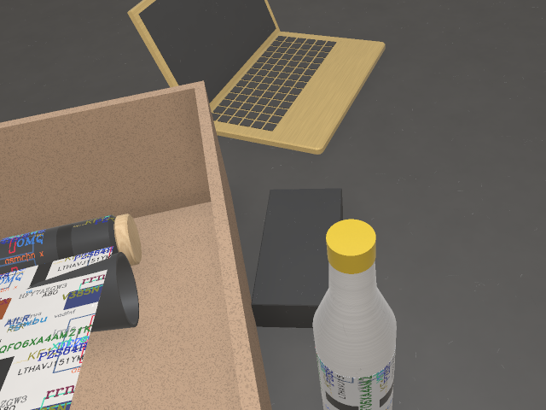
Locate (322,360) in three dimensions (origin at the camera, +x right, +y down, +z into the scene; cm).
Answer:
(3.6, 11.3, 40.1)

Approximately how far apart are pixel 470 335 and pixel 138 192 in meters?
0.412

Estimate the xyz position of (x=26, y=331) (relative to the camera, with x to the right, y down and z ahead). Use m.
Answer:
(-0.222, 0.114, 0.495)

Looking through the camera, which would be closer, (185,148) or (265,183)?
(185,148)

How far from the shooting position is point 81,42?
3.619 ft

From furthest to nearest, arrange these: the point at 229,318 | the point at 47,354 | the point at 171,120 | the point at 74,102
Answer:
the point at 74,102 → the point at 171,120 → the point at 47,354 → the point at 229,318

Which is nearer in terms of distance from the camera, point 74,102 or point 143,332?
point 143,332

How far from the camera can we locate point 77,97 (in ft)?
3.110

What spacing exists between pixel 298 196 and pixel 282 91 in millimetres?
272

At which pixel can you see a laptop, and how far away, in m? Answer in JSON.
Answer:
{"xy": [257, 68], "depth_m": 0.919}

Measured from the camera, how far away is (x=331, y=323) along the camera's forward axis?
37.2 centimetres

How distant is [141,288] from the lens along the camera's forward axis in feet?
2.037

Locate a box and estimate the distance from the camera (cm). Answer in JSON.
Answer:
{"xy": [294, 256], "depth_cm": 57.8}

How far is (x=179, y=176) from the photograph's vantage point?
67.4 cm

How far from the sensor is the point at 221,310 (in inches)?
23.04

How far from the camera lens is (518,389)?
488 mm

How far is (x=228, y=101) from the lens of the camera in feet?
2.812

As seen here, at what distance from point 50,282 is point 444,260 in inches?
16.23

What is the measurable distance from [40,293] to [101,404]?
0.403 feet
